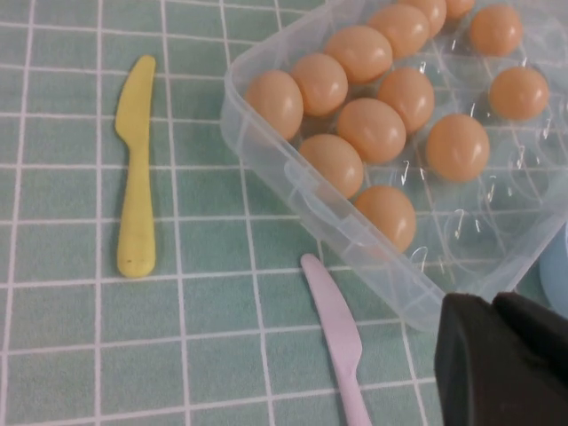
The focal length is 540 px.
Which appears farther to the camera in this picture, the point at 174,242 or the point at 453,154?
the point at 453,154

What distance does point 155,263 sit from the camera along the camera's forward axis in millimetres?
335

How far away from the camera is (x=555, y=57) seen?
0.51 metres

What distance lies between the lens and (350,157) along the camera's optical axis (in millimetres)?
348

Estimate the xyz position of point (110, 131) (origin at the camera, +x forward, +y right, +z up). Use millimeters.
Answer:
(370, -119, 59)

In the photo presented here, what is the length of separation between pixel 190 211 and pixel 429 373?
18.5 centimetres

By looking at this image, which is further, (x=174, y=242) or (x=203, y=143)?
(x=203, y=143)

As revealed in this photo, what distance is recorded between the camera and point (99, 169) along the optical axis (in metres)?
0.35

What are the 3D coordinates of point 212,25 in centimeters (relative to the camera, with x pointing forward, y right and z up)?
(43.5, -5.9, 15.5)

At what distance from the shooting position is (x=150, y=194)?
354mm

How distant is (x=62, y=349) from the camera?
30.2 cm

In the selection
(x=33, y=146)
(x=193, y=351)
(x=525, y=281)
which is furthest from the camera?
(x=525, y=281)

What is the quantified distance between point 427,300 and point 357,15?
0.24 m

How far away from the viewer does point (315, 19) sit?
387 mm

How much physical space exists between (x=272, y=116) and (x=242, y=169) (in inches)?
1.75

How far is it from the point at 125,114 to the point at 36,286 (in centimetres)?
13.0

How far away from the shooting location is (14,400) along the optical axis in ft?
0.94

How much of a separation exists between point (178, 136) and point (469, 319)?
12.25 inches

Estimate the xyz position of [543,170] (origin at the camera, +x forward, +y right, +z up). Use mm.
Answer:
(439, 208, 38)

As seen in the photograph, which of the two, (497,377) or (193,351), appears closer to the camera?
(497,377)

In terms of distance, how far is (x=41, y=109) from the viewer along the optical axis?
1.200ft

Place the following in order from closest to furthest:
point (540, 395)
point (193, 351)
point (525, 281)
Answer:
point (540, 395), point (193, 351), point (525, 281)

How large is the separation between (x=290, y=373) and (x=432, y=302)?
93 mm
